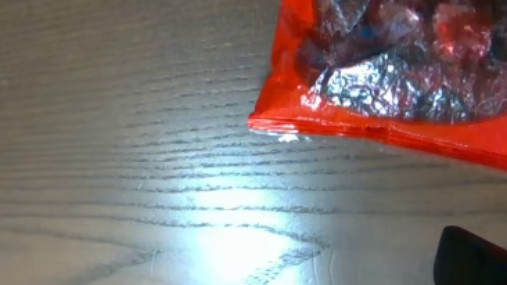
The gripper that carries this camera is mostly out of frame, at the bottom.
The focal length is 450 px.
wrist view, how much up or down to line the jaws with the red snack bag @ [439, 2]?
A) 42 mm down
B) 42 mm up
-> B) 42 mm up
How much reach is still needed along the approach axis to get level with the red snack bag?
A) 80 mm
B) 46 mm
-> A) 80 mm
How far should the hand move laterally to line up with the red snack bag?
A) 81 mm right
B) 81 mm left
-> A) 81 mm right
